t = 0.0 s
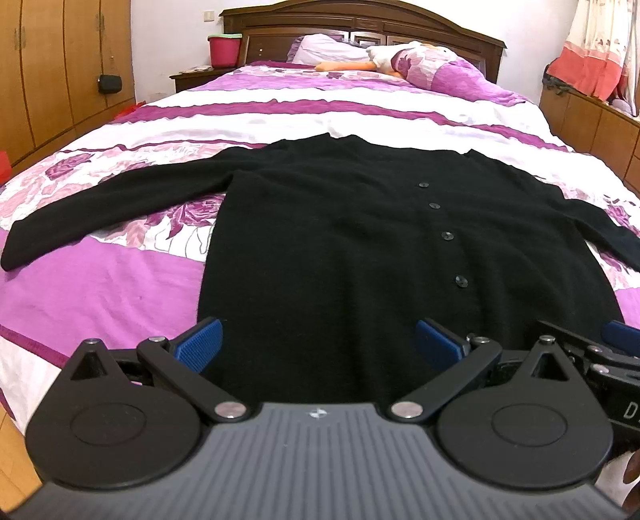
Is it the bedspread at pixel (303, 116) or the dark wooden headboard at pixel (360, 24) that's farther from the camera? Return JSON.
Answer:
{"estimate": "dark wooden headboard"}
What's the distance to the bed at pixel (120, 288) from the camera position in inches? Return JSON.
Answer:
{"estimate_in": 8}
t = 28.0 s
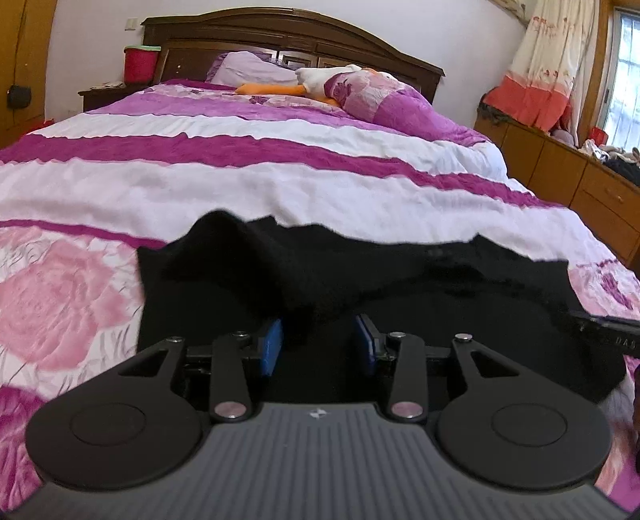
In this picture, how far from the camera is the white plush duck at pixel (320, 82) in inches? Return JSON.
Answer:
{"estimate_in": 50}
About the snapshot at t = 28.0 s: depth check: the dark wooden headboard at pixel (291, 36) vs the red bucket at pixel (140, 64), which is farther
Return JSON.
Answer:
{"estimate": "dark wooden headboard"}
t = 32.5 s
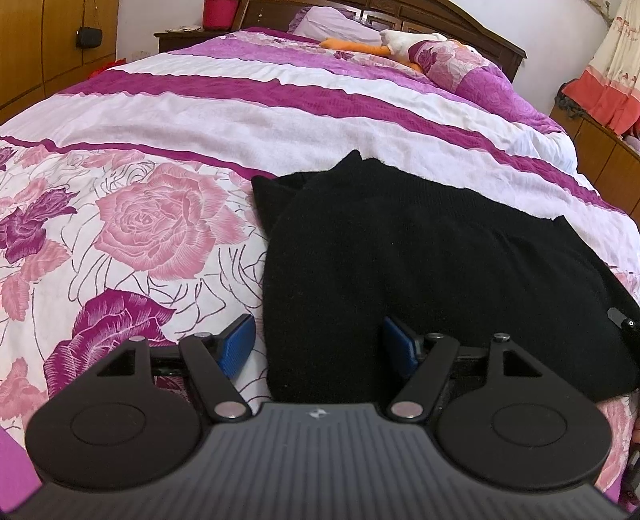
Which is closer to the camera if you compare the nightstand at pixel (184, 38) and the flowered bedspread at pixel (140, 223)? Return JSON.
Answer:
{"estimate": "flowered bedspread"}
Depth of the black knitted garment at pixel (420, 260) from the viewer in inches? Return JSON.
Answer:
{"estimate_in": 8}
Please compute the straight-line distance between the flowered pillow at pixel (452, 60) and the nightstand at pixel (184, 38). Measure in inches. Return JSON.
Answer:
{"estimate_in": 58}
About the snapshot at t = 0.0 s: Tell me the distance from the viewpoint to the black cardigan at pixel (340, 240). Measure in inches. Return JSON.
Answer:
{"estimate_in": 10}
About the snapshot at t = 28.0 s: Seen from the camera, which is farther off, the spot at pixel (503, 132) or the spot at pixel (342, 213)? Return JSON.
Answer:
{"estimate": "spot at pixel (503, 132)"}
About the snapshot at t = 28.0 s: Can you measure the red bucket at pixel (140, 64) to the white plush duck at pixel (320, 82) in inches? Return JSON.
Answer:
{"estimate_in": 46}
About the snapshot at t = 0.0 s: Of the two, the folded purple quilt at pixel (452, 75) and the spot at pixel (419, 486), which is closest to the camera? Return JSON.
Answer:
{"estimate": "spot at pixel (419, 486)"}
